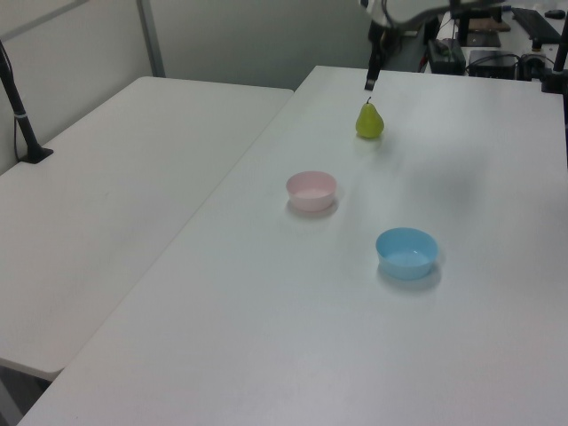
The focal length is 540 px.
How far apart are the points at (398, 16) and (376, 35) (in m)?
0.174
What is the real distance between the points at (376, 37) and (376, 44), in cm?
1.7
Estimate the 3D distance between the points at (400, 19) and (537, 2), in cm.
25.0
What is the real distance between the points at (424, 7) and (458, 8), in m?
0.066
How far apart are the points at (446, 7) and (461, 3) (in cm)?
2.8
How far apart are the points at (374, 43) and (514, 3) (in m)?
0.361
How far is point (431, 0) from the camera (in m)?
1.042
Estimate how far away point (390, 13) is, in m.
1.105
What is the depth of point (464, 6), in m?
1.015
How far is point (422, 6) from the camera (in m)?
1.057
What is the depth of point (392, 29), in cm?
125.4
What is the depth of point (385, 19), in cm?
122.3
